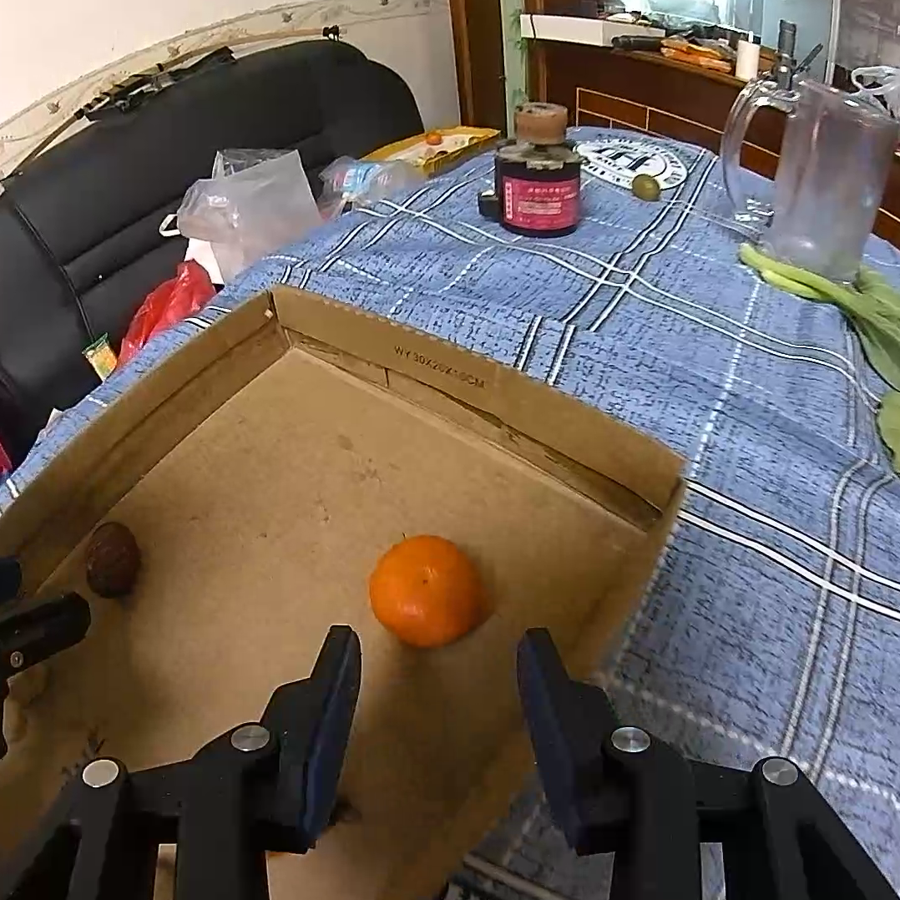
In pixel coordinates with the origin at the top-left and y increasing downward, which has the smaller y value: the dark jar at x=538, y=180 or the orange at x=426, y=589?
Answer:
The dark jar.
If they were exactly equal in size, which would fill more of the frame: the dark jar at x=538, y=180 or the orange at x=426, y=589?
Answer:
The orange.
